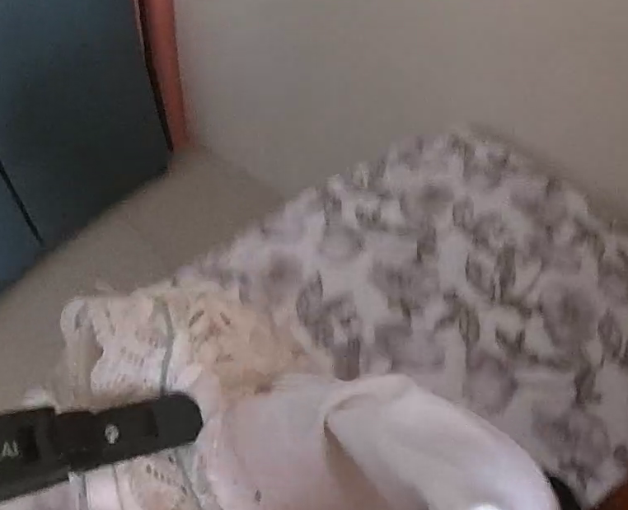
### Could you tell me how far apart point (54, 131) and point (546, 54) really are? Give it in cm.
I get 100.6 cm.

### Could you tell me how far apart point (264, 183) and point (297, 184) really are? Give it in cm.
I get 15.0 cm.

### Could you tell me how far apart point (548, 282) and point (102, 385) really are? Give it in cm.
I get 42.9 cm.

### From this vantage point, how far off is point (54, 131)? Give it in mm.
Depth: 1050 mm.

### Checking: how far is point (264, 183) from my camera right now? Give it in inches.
Roughly 50.8 in from the viewpoint.

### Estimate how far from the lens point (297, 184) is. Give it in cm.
Looks like 116.9 cm.

